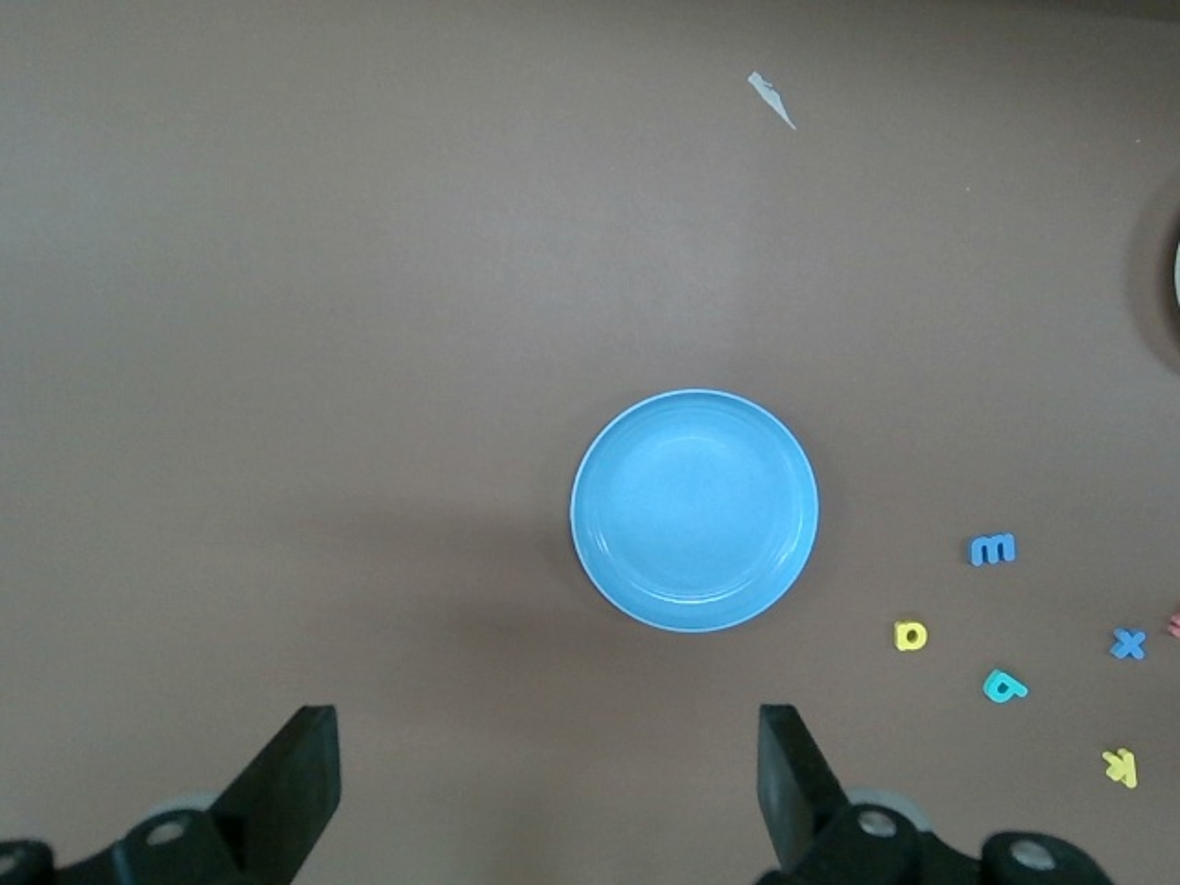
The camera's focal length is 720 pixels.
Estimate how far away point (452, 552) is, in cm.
59.4
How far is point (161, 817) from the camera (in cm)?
10.5
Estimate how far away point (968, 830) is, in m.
0.63
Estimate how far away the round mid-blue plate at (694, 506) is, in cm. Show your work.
Physical size ≈ 19.7 cm
Opposite edges: (570, 510), (817, 510)
Apparent size = 817 − 570 = 247 px
Depth = focal length × physical size / apparent size = 720 × 19.7 / 247 = 57.4 cm
